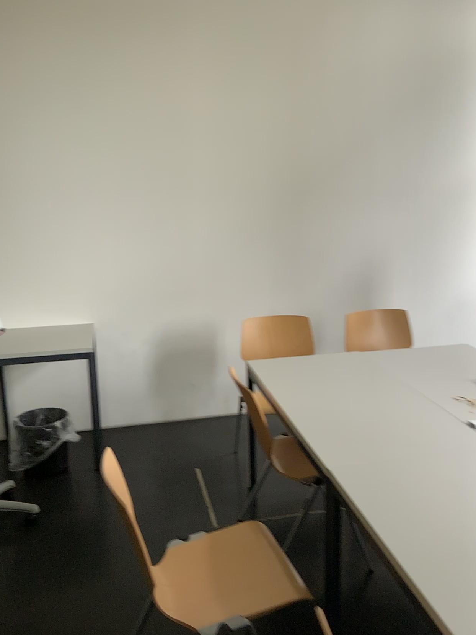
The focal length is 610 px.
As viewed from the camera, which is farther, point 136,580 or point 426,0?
point 426,0

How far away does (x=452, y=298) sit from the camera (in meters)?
4.44

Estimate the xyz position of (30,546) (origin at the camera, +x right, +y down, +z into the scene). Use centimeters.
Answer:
(-93, 102, 275)

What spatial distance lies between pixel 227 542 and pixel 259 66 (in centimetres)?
293

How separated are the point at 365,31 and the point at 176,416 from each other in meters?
2.81

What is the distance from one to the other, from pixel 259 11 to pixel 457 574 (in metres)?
3.44

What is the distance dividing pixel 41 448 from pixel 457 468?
2.41 metres

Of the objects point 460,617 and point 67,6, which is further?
point 67,6

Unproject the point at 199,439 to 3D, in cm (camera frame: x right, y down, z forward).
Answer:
(-25, 78, 393)

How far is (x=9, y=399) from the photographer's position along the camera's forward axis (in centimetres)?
389

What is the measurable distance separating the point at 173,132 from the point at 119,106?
1.17 ft

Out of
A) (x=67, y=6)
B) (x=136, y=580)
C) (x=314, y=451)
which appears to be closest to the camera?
(x=314, y=451)

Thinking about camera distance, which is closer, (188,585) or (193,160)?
(188,585)

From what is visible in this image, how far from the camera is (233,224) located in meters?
4.00

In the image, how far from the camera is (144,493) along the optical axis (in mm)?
3186

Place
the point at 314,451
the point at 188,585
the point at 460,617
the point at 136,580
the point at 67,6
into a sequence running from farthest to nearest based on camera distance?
the point at 67,6
the point at 136,580
the point at 314,451
the point at 188,585
the point at 460,617

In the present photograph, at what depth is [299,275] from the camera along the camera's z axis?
13.6 ft

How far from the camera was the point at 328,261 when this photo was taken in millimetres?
4184

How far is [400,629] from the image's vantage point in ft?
7.19

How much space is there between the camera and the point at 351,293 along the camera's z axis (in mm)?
4262

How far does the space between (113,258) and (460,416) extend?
2.39 metres

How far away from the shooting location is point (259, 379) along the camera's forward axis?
8.96 ft

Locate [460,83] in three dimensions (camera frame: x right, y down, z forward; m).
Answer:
(1.50, -1.58, 4.12)
